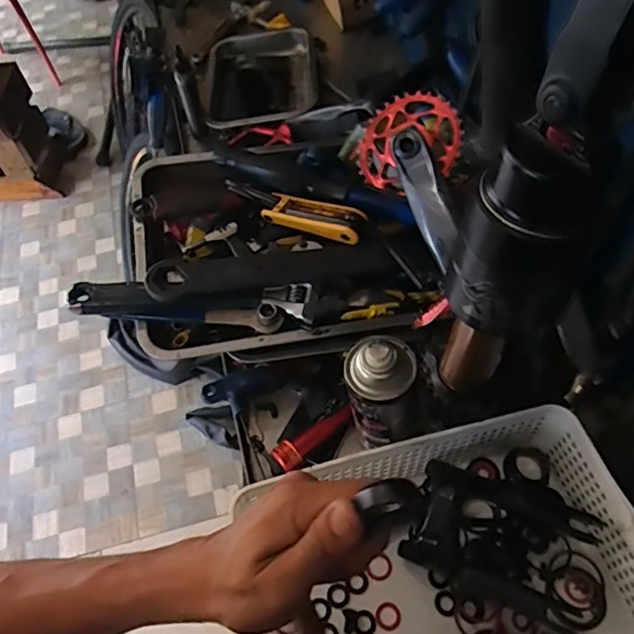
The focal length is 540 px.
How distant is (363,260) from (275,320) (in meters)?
0.12

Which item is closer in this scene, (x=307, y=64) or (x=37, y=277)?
(x=307, y=64)

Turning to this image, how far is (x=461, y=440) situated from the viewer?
1.708 feet

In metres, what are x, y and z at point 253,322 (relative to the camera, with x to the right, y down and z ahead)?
(-0.070, 0.007, 0.604)

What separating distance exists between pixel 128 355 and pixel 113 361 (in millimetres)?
61

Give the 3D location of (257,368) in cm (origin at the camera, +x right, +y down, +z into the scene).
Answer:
(-6.9, 6.0, 63.3)

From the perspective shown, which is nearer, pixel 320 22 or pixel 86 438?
pixel 320 22

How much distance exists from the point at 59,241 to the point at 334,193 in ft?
5.67

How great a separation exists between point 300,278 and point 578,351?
0.32 meters

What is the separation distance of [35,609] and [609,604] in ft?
1.52

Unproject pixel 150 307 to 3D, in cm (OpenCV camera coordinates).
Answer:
(-17.6, -1.0, 57.5)

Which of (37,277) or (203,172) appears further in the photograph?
(37,277)

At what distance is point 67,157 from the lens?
240.4cm

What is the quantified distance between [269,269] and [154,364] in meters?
1.16

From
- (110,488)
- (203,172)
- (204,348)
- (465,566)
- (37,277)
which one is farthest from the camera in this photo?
(37,277)

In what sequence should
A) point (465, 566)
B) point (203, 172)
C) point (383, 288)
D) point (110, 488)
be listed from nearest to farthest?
point (465, 566), point (383, 288), point (203, 172), point (110, 488)

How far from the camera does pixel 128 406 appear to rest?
1629mm

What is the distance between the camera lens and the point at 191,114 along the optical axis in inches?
35.86

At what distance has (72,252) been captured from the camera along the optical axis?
6.564 feet

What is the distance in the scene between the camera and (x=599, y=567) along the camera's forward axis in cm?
49.9

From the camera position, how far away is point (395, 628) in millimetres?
480

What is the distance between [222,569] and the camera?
0.29 metres

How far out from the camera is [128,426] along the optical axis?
1590 millimetres
